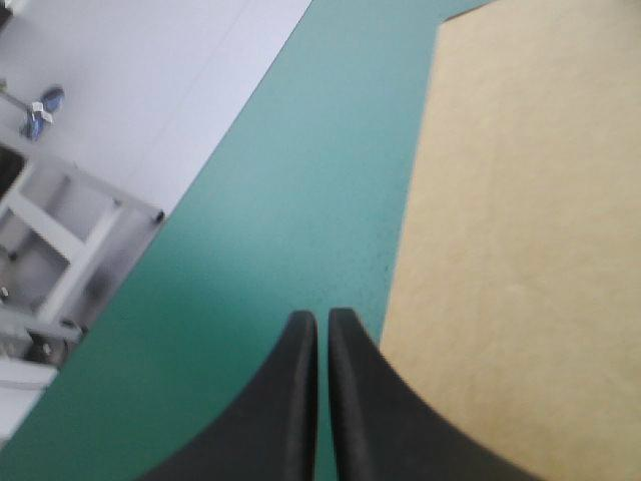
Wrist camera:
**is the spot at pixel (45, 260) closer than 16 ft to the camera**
yes

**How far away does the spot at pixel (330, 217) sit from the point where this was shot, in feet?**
1.6 ft

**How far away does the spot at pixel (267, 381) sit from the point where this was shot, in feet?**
0.3 ft

